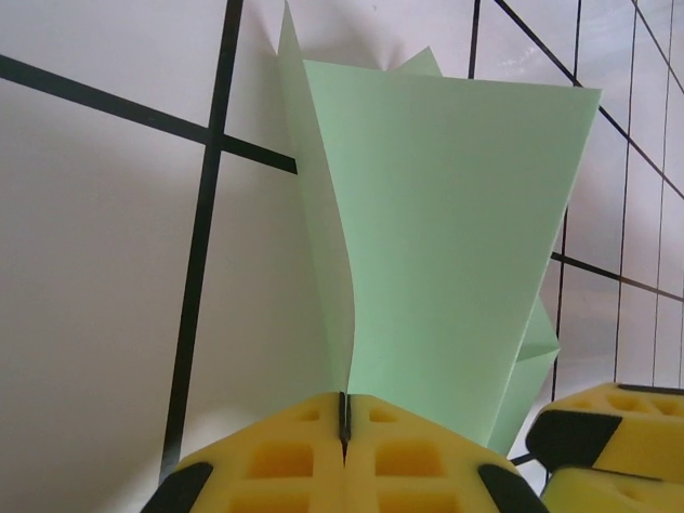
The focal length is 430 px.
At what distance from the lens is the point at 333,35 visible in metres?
0.122

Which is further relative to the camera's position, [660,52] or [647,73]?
[660,52]

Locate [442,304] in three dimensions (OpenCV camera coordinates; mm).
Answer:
(27, 13, 114)

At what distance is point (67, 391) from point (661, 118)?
1.494ft

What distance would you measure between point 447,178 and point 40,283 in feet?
0.302

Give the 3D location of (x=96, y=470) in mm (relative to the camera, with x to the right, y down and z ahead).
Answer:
(-48, 42, 83)

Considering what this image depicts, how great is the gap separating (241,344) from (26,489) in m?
0.048

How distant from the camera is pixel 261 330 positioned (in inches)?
4.23

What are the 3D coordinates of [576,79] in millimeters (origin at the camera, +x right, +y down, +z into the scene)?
(132, -100, 241)

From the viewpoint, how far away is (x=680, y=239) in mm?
415

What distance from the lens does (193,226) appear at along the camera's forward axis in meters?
0.096

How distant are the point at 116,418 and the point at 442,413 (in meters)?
0.082

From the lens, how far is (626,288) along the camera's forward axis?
30.3 centimetres

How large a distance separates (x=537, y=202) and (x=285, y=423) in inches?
3.22

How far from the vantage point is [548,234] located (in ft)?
0.362

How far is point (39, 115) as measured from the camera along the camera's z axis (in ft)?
0.251

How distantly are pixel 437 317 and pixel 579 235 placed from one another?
17.4 cm

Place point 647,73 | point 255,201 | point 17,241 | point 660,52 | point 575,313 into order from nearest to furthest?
point 17,241 < point 255,201 < point 575,313 < point 647,73 < point 660,52

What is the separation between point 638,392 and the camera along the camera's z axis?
0.141 m

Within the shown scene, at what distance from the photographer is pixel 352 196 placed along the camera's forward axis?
112 millimetres

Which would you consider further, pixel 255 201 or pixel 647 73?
pixel 647 73

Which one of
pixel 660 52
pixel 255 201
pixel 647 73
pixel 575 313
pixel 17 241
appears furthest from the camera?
pixel 660 52
